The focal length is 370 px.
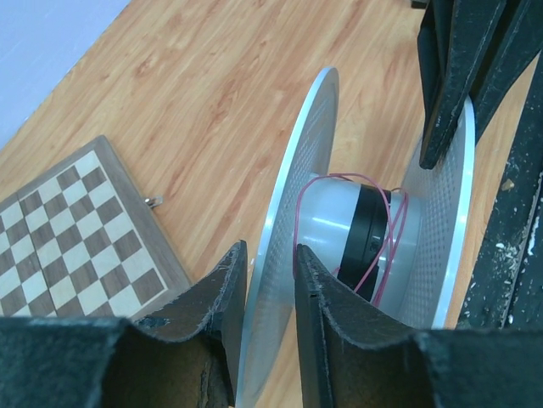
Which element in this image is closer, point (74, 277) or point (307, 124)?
point (307, 124)

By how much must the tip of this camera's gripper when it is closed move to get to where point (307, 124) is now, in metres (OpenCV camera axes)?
(0.016, -0.053, 0.008)

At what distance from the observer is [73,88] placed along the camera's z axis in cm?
63.3

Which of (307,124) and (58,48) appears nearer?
(307,124)

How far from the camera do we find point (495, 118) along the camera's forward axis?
1.384ft

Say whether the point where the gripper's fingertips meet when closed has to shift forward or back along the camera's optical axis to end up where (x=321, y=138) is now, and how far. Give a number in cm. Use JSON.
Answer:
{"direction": "forward", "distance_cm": 5.2}

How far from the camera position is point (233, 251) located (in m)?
0.131

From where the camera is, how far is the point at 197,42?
2.010 ft

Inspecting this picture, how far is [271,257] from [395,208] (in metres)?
0.079

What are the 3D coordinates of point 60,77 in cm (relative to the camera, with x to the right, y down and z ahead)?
(-37.5, -22.4, 65.3)

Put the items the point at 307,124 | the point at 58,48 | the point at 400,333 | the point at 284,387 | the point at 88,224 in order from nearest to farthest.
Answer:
1. the point at 400,333
2. the point at 307,124
3. the point at 284,387
4. the point at 88,224
5. the point at 58,48

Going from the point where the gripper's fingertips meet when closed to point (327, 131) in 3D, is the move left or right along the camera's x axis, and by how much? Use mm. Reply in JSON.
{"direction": "right", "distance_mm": 32}

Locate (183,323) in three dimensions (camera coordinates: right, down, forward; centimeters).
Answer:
(-1.7, 2.3, 7.2)

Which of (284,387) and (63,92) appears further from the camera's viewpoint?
(63,92)

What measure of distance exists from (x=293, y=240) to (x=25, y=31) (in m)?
0.642

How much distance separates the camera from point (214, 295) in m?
0.091

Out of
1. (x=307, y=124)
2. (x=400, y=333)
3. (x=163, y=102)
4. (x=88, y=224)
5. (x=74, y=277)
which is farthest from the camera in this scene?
(x=163, y=102)

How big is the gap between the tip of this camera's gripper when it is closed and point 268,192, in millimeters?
299

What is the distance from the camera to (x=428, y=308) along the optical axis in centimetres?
13.1

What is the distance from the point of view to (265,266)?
134 millimetres

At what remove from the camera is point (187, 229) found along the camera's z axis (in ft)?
1.471

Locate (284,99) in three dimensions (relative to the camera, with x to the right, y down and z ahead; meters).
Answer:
(0.018, -0.144, 0.509)

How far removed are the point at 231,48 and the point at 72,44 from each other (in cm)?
30.0

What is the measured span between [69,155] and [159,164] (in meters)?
0.134

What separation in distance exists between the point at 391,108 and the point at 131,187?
0.344 m

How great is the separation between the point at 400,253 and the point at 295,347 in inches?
8.71

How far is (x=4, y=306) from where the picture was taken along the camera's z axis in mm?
428
